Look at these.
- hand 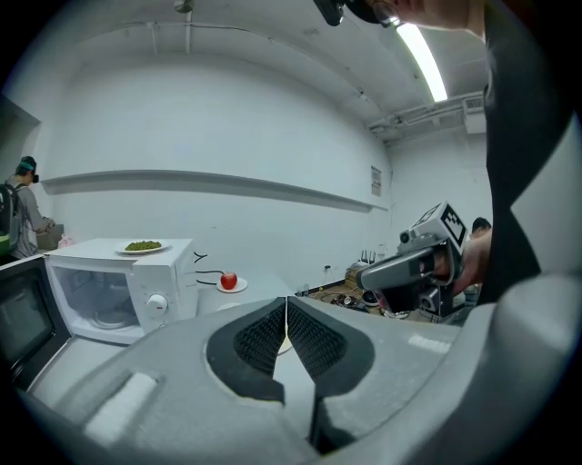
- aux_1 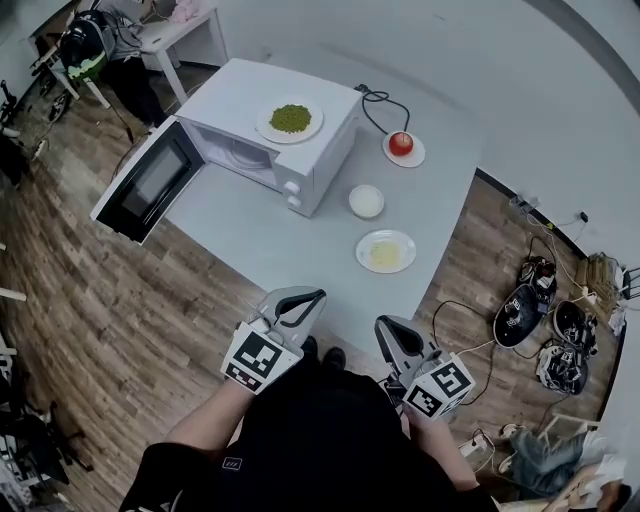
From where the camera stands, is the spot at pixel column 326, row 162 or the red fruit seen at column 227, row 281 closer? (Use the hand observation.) The red fruit seen at column 227, row 281.
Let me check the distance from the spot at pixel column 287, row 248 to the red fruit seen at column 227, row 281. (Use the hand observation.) 3.7 ft.
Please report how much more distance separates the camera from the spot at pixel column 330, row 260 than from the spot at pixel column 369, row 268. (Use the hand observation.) 6.3 ft.
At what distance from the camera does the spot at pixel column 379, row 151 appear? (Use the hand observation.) 7.9 ft.
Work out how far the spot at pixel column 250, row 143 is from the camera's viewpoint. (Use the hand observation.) 4.0 ft.
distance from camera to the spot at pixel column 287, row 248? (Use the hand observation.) 5.6 ft.
